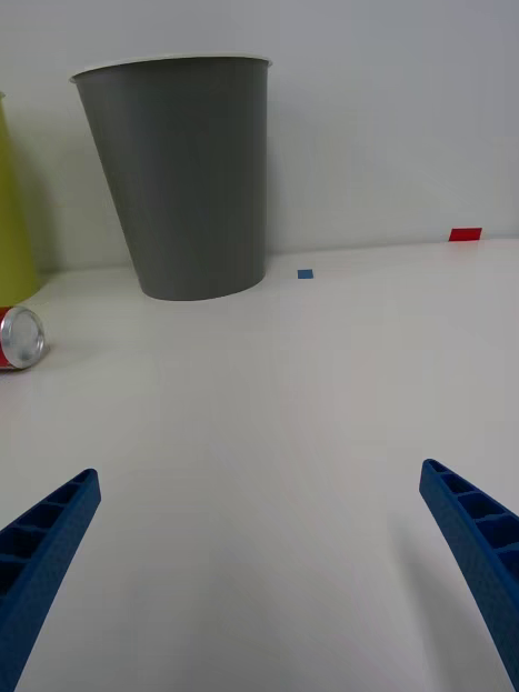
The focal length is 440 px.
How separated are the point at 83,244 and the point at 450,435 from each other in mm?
575

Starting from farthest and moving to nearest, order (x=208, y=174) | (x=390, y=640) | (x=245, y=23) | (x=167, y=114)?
(x=245, y=23), (x=208, y=174), (x=167, y=114), (x=390, y=640)

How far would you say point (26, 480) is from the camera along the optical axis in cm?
24.4

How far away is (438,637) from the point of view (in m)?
0.153

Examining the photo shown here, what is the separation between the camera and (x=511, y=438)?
24.4cm

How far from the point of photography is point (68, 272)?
64.7 centimetres

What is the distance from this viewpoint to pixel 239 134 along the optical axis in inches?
16.86

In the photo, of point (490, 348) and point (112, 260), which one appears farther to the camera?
point (112, 260)

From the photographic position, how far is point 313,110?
0.555m

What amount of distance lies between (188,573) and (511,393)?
8.99 inches

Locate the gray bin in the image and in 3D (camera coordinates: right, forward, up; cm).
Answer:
(185, 179), at (-7.3, 42.5, 16.2)

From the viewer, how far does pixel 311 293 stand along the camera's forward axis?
1.574 ft

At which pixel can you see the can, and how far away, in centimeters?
(18, 337), 35.6 centimeters

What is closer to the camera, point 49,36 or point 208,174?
point 208,174

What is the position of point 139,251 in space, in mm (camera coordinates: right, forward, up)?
(-133, 484, 105)

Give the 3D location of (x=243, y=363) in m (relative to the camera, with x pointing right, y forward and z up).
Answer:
(-0.012, 0.348, -0.014)

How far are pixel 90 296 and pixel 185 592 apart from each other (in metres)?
0.432

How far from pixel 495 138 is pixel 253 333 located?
447 mm

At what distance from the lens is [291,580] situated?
177 millimetres
